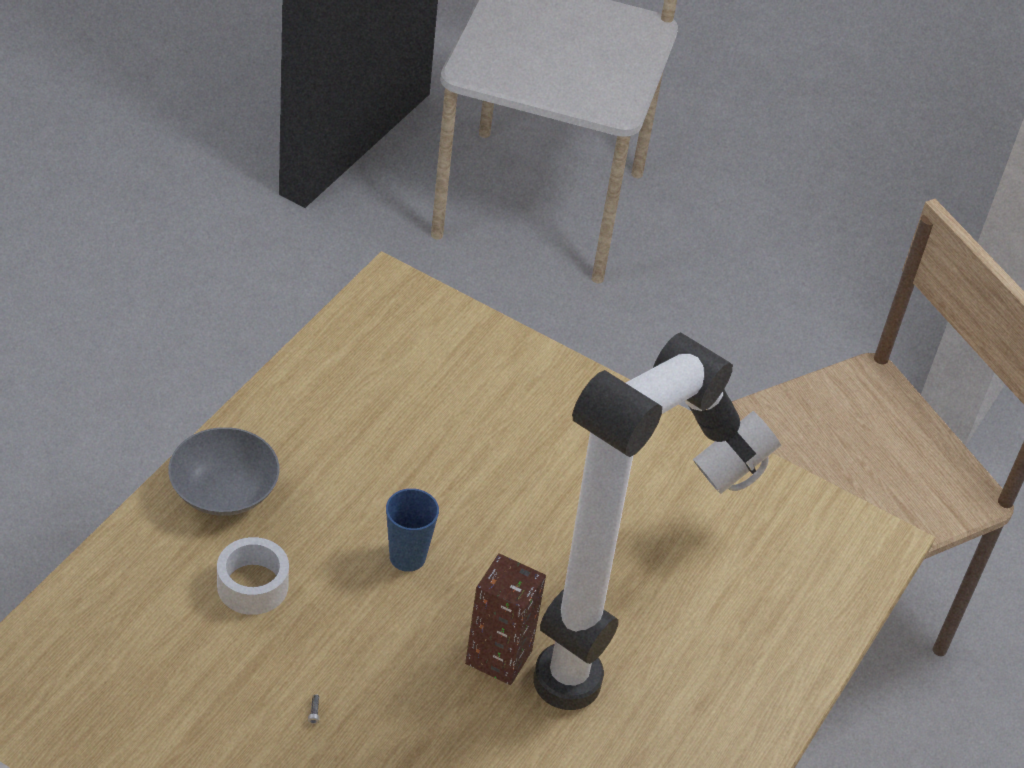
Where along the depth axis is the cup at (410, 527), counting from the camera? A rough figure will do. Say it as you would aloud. two hundred ninety-three centimetres
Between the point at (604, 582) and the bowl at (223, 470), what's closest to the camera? the point at (604, 582)
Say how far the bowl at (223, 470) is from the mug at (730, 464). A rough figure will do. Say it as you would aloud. seventy-six centimetres
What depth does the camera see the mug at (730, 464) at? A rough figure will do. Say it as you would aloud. two hundred eighty-eight centimetres
